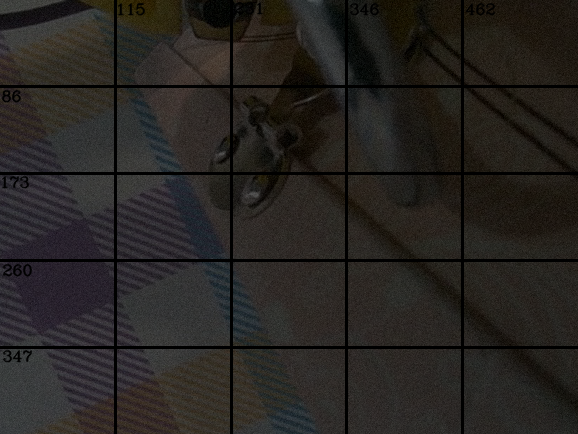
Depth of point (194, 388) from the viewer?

~22.2in

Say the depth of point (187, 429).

~22.2in

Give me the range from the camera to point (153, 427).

~22.0in

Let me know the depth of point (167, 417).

~22.1in

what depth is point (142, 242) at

~21.5in

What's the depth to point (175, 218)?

~21.7in

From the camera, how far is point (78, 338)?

~21.2in

